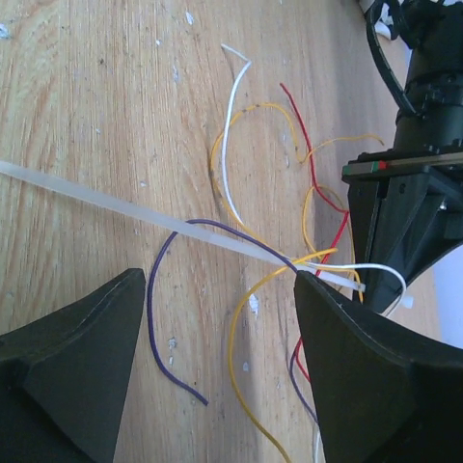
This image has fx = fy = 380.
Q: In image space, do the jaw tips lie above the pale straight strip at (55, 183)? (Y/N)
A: N
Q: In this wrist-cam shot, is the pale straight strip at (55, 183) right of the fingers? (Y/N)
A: N
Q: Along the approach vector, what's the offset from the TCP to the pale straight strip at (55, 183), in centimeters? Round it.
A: 2 cm
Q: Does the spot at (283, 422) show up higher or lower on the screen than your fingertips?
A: lower
